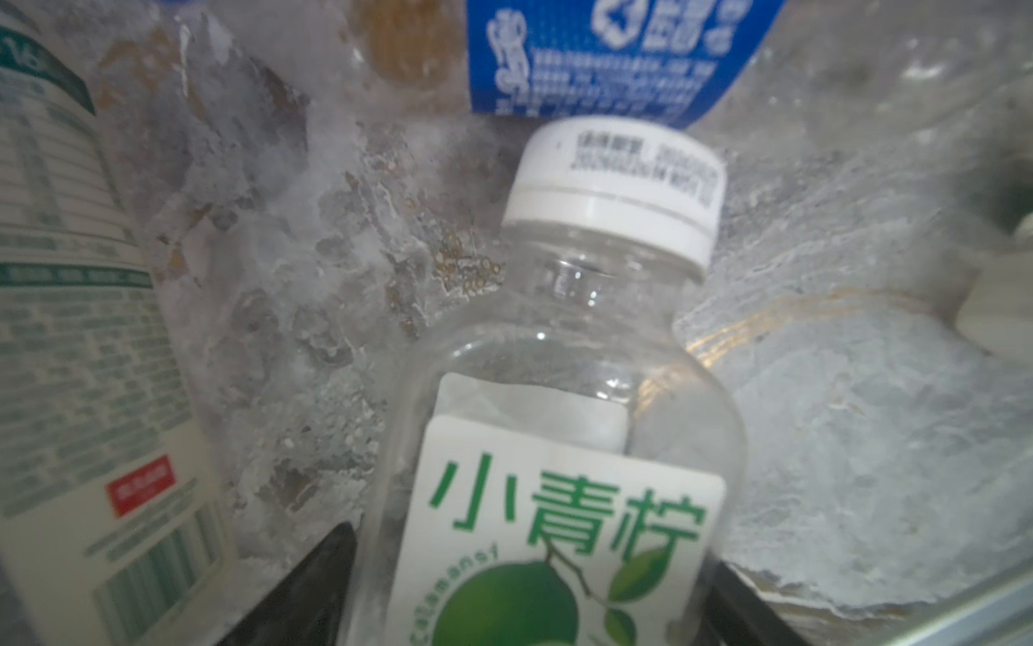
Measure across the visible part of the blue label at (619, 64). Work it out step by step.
Actual span ≈ 4.0 cm
Opposite edges: (469, 64), (745, 64)
Span in pixels = 745 - 469 = 276 px
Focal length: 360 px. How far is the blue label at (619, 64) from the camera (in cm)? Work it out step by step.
Depth = focal length · actual span / span in pixels = 360 · 4.0 / 276 = 5.2 cm
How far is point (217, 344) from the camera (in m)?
0.095
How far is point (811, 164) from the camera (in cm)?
9.9
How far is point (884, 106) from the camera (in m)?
0.097
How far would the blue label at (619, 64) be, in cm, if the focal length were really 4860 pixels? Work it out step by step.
Depth = focal length · actual span / span in pixels = 4860 · 4.0 / 276 = 70.4 cm
